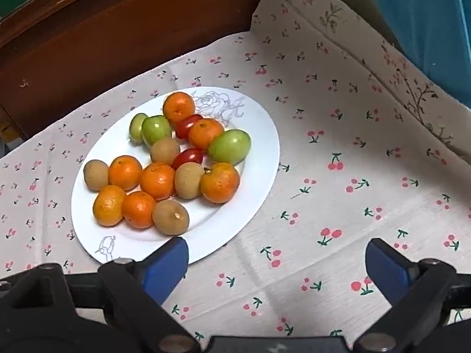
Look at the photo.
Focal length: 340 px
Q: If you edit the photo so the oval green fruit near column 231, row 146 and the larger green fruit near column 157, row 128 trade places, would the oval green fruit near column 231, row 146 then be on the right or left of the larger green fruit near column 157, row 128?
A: left
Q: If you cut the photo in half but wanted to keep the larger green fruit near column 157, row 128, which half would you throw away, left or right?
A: right
